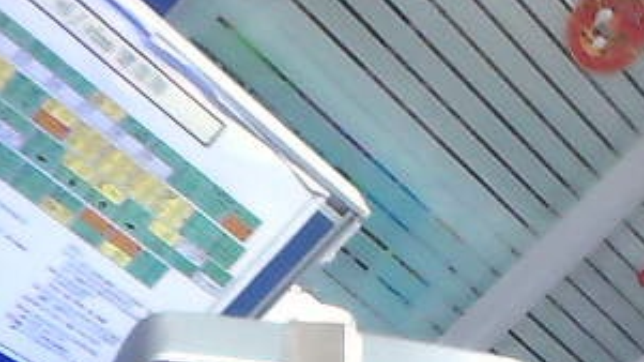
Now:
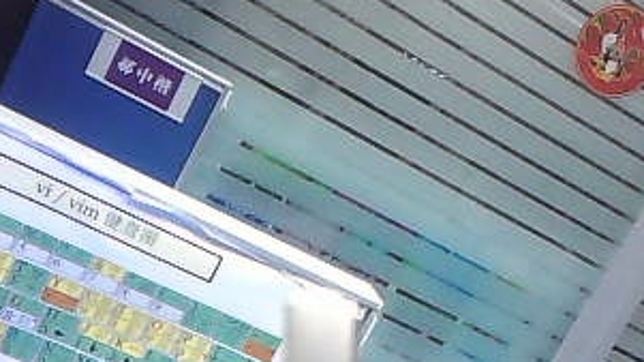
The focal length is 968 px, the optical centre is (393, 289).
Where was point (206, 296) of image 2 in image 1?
[200, 160]
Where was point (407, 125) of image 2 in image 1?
[384, 41]
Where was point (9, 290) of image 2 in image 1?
[2, 101]
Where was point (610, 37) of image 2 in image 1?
[606, 13]
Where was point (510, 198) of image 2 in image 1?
[470, 144]
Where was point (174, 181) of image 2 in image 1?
hidden
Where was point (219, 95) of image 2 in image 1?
out of view
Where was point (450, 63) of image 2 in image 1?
out of view
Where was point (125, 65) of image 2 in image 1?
out of view
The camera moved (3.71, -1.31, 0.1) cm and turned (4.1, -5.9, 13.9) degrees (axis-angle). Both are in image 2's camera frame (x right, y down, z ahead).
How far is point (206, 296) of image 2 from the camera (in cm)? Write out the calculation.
Same point in image 1: (200, 160)
Lens distortion: small
Corrected for the turn = (200, 160) rotated by (-4.1, 5.9, -13.9) degrees = (285, 268)
Shift in x = 285 − 206 = 79 px
Pixels from centre = 285 − 393 = -108 px
Depth = (focal length × move right − pixels from centre × move ahead) ÷ shift = (968 × 3.71 − (-108) × 0.1) ÷ 79 = (3591.28 − (-10.8)) ÷ 79 = 3602.08 ÷ 79 = 45.6 cm
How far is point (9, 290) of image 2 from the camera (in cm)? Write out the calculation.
Same point in image 1: (2, 101)
Lens distortion: small
Corrected for the turn = (2, 101) rotated by (-4.1, 5.9, -13.9) degrees = (92, 260)
Shift in x = 92 − 9 = 83 px
Pixels from centre = 92 − 393 = -301 px
Depth = (focal length × move right − pixels from centre × move ahead) ÷ shift = (968 × 3.71 − (-301) × 0.1) ÷ 83 = (3591.28 − (-30.1)) ÷ 83 = 3621.38 ÷ 83 = 43.6 cm
